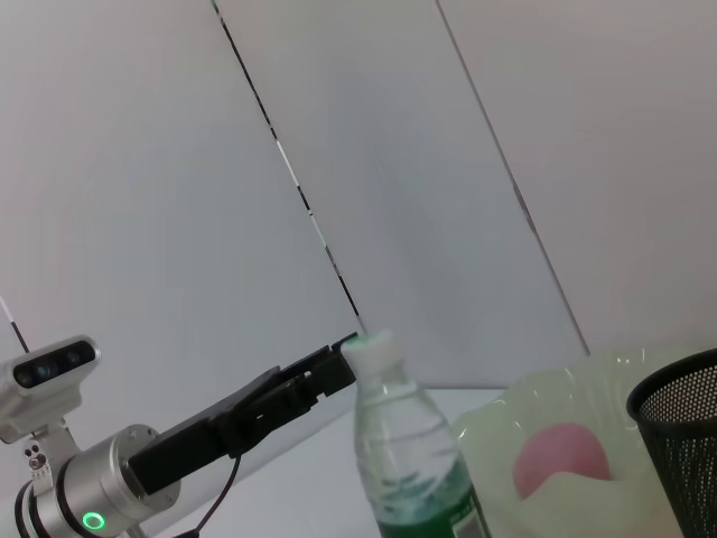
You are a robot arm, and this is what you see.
the peach near x=560, y=462 distance from viewpoint (centimetres) = 47.8
distance camera to the point at x=505, y=491 (centimetres) = 52.1
the point at x=694, y=363 z distance from camera (centimetres) = 36.8
